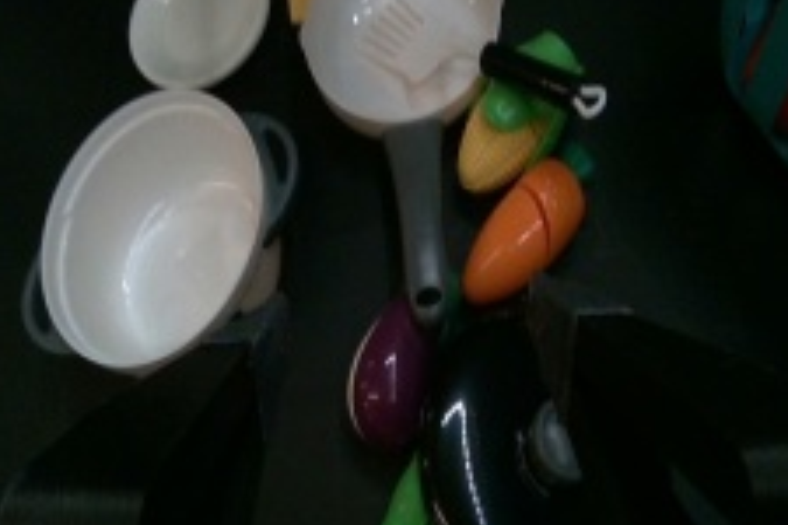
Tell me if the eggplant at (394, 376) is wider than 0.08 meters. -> no
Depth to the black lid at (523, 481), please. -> It's roughly 230 millimeters from the lens.
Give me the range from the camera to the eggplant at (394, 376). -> Around 263 millimeters.
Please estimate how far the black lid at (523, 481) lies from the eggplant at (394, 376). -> Roughly 69 millimeters in a straight line.
